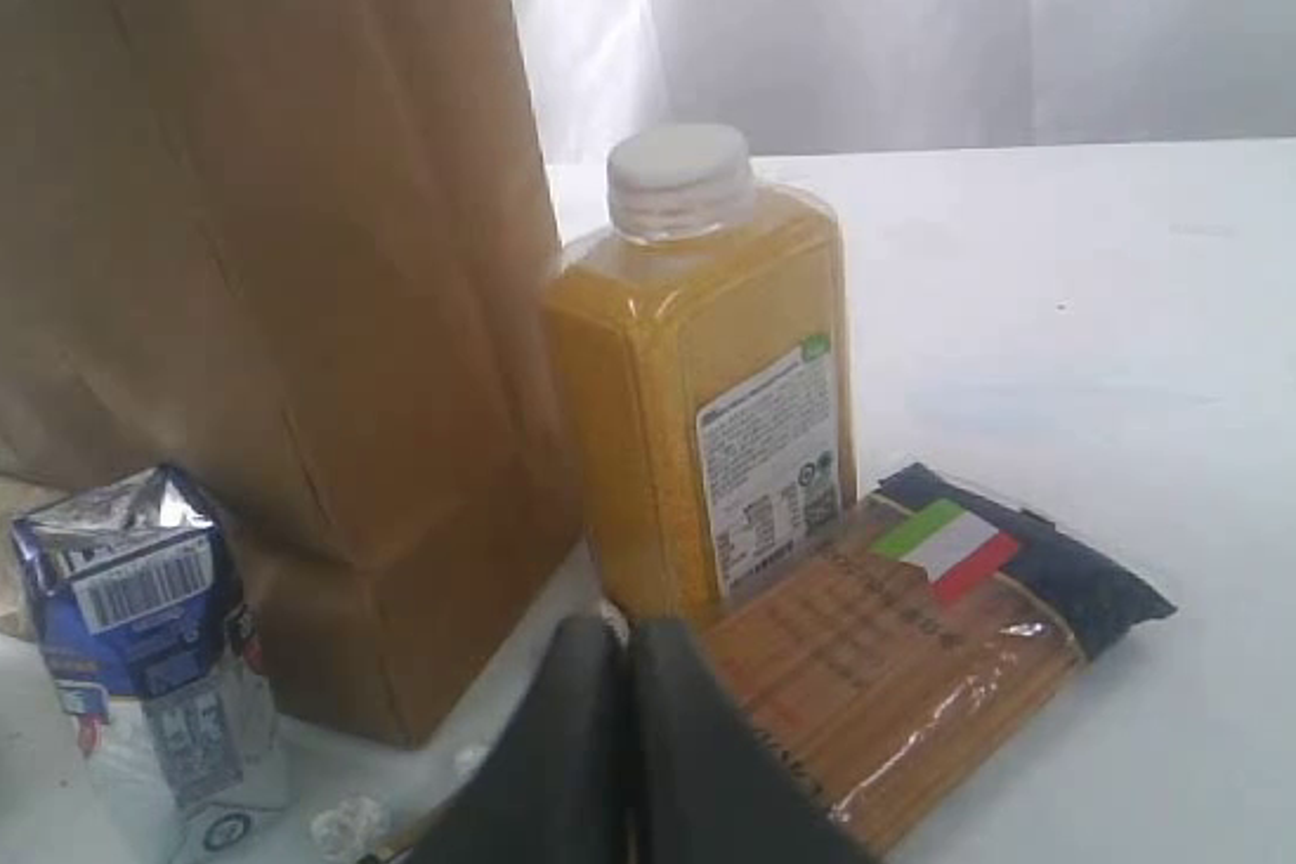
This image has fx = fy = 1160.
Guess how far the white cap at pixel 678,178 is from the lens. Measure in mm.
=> About 320 mm.
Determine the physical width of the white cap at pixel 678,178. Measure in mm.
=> About 40 mm.
